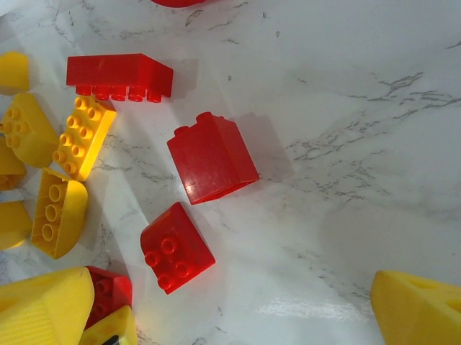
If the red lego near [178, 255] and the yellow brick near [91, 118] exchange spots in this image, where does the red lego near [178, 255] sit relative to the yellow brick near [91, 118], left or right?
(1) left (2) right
1
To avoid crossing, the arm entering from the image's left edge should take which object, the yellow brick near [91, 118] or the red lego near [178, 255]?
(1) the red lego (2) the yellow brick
2
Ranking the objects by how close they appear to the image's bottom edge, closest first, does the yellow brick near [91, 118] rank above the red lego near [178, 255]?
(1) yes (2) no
2
